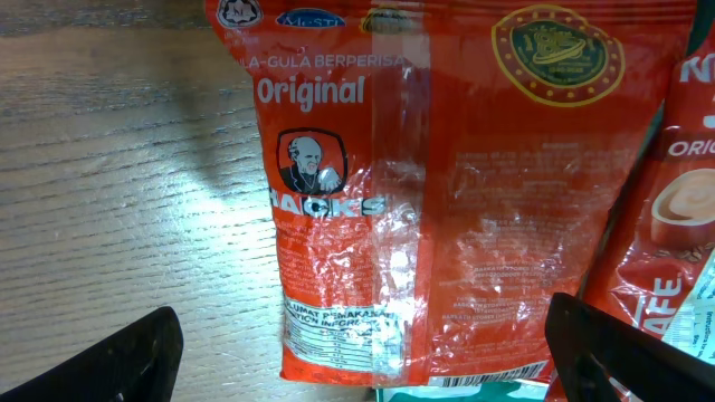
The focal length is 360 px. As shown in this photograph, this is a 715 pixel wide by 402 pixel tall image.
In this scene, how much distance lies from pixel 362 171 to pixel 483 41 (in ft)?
0.126

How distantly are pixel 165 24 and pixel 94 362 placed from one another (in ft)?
0.272

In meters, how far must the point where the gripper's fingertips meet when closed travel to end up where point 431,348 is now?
0.035

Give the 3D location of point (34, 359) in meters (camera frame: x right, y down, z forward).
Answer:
(-0.126, 0.063, 0.142)

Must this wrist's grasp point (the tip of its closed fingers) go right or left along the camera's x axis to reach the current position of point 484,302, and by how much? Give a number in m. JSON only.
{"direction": "right", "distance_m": 0.039}

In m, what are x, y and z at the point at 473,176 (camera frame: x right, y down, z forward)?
(0.028, -0.005, 0.085)

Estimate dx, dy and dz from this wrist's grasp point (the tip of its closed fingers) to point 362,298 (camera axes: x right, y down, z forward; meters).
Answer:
(0.003, -0.006, 0.011)

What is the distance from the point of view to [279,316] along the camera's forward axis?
15.2 centimetres

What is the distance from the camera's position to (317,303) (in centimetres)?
10.8

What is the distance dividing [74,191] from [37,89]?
3.1 centimetres

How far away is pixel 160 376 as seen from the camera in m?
0.086

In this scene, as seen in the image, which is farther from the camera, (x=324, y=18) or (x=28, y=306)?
(x=28, y=306)

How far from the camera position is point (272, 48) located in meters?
0.078

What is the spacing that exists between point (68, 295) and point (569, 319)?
0.531 ft

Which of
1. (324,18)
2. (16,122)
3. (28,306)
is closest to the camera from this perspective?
(324,18)

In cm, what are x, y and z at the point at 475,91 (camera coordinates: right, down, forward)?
(2.6, -2.3, 7.8)

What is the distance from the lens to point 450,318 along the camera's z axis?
0.110 m

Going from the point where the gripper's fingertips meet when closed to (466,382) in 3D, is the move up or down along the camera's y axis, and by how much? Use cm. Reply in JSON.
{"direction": "down", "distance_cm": 3.0}

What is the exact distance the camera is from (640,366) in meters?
0.065

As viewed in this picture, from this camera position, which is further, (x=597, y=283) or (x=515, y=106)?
(x=597, y=283)

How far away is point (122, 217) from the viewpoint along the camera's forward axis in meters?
0.120

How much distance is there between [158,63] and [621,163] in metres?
0.122

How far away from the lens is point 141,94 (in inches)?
4.07

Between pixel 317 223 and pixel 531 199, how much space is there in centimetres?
5.3

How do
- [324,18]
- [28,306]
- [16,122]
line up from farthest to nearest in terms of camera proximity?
[28,306], [16,122], [324,18]

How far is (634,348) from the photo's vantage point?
6.6 cm

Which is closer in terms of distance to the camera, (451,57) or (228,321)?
(451,57)
